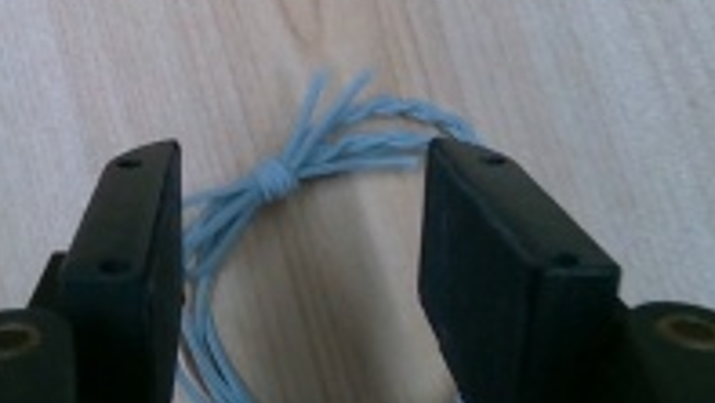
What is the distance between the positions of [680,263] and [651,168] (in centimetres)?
1.5

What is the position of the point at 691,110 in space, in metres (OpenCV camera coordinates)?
(0.052, -0.015, 0.133)

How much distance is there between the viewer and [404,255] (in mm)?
131

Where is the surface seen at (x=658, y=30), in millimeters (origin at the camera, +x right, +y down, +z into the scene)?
(48, -28, 134)

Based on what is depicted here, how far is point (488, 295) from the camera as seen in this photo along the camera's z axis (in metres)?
0.083

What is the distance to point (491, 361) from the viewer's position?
0.083m

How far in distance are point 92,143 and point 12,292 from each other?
2.9 centimetres

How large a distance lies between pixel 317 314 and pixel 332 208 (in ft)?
0.056

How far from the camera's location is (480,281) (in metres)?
0.085

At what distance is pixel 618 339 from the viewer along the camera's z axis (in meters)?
0.074

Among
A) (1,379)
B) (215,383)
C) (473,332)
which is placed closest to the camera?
(1,379)

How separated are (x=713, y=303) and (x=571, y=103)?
3.7cm

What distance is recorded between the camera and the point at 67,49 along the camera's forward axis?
0.130 metres

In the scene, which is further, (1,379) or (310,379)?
(310,379)

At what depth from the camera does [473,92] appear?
132 millimetres

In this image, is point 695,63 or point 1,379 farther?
point 695,63

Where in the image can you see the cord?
(295,299)

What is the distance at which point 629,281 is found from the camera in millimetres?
132
